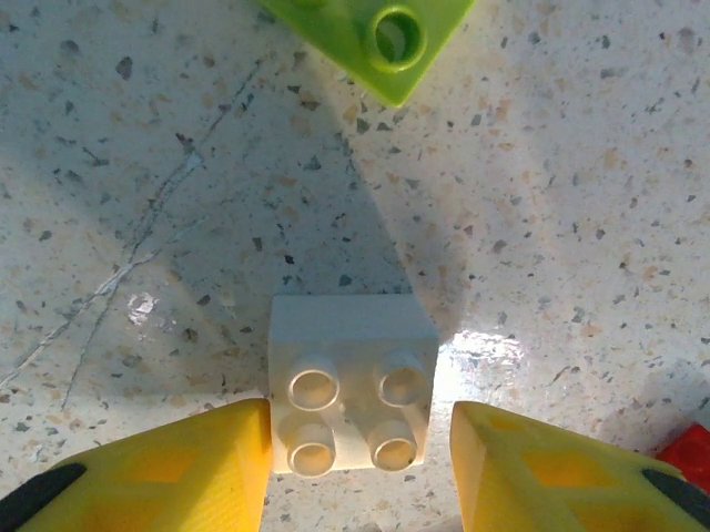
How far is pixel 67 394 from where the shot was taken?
0.095 metres

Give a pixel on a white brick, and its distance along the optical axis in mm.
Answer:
[350,382], 80 mm

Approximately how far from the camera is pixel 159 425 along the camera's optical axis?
10.1 centimetres

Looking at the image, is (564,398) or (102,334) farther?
(564,398)

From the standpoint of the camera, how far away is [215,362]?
97 millimetres

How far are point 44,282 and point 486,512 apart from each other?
0.093 meters

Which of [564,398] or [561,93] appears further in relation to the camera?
[564,398]

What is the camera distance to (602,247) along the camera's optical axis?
0.099 metres

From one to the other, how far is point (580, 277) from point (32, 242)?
11.7 cm

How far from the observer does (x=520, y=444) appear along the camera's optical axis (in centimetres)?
6.9

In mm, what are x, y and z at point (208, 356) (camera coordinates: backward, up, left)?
(-96, -20, 33)

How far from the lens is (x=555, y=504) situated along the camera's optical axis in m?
0.054

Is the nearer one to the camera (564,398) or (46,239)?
(46,239)

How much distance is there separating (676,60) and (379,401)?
0.294 ft

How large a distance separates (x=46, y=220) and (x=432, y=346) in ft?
0.253

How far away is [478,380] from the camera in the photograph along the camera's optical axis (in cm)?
10.8

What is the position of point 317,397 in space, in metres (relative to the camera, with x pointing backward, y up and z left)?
(-0.077, -0.024, 0.007)

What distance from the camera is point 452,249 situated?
94mm
